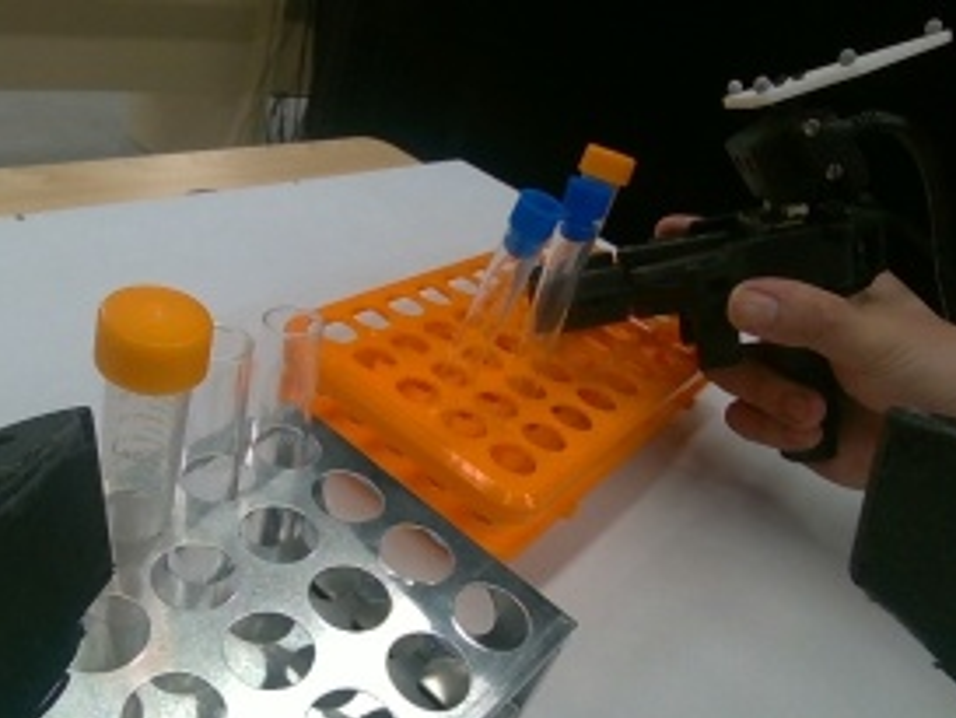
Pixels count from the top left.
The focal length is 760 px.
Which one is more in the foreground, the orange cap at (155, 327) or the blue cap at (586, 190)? the orange cap
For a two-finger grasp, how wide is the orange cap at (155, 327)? 0.019 metres
